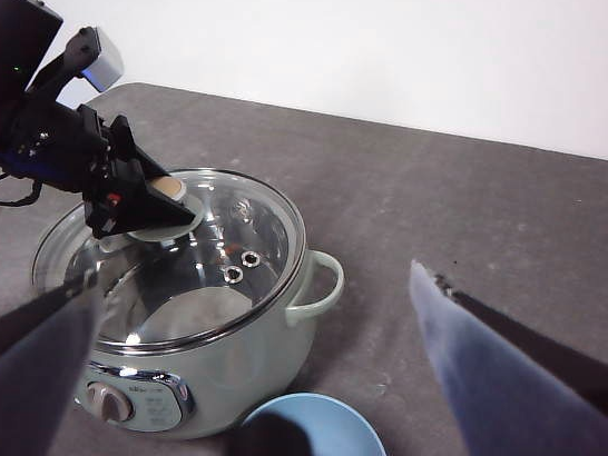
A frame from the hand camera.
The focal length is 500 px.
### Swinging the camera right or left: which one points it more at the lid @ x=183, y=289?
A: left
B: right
A

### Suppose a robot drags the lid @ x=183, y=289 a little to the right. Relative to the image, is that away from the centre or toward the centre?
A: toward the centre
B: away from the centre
A

